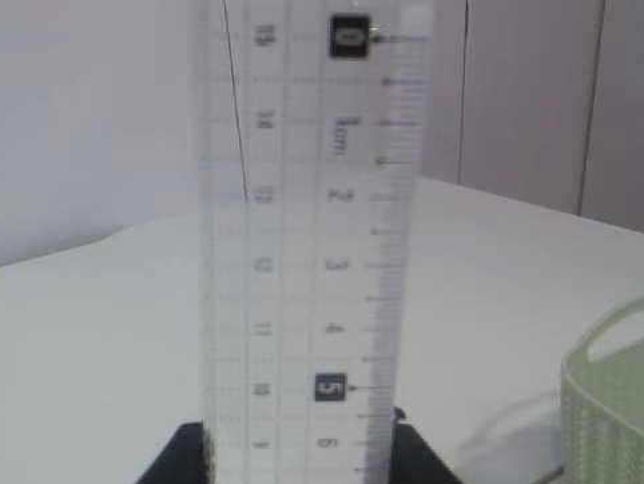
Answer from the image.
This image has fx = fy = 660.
how far away is the ruler near <311, 92> from the camera in this shot Approximately 9.0 cm
In the wrist-mounted camera's picture, how far above or below the tool's aim does the ruler near <311, 92> appear? 6.7 cm up
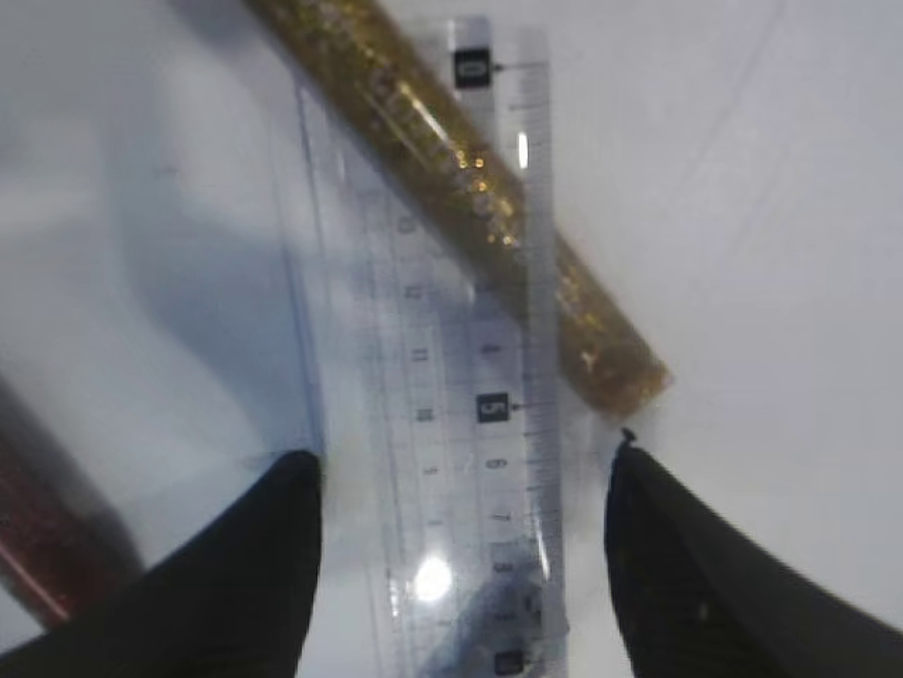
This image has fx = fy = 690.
how far away is the ruler near <459, 420> from the camera in this shot Approximately 11.7 cm
In the wrist-mounted camera's picture, how far above or below the tool's aim does the ruler near <459, 420> appear? 1.4 cm up
